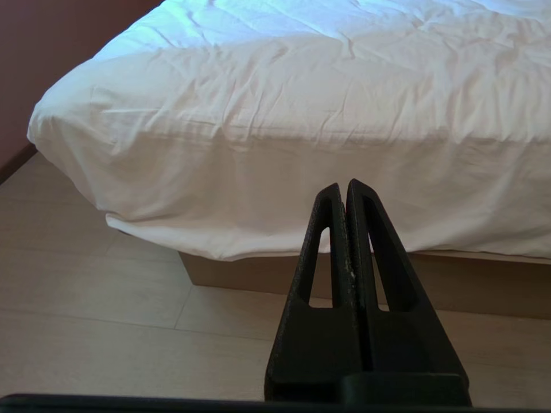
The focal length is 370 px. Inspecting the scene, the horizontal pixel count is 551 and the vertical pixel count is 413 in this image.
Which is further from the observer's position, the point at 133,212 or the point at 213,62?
the point at 133,212

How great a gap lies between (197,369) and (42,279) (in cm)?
57.3

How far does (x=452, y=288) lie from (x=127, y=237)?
948 millimetres

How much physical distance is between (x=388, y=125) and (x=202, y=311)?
27.58 inches

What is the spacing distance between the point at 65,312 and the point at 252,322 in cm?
51.1

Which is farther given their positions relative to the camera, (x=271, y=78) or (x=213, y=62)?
(x=213, y=62)

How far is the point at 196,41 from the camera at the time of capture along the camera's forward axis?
759 millimetres

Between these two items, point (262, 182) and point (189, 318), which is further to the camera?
point (189, 318)

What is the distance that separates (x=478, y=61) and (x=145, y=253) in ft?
3.248

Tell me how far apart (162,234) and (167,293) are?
359mm

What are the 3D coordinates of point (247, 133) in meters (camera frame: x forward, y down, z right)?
(0.587, -0.112, -0.043)

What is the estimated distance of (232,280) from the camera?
1.012m

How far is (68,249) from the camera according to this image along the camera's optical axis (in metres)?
1.208

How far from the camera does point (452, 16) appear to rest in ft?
2.577

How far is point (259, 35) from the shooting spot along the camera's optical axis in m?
0.773

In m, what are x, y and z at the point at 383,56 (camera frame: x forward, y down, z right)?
(0.656, -0.268, 0.192)

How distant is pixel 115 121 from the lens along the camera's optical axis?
0.651 m

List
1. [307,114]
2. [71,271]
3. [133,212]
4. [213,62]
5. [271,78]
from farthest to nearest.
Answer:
1. [71,271]
2. [133,212]
3. [213,62]
4. [271,78]
5. [307,114]

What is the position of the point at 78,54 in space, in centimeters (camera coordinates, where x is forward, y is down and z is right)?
(180.4, -69.4, -89.7)

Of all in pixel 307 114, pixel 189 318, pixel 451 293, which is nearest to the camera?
pixel 307 114

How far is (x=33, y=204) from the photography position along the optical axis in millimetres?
1372

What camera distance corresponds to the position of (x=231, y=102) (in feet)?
1.988

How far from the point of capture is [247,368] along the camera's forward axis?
0.875 m
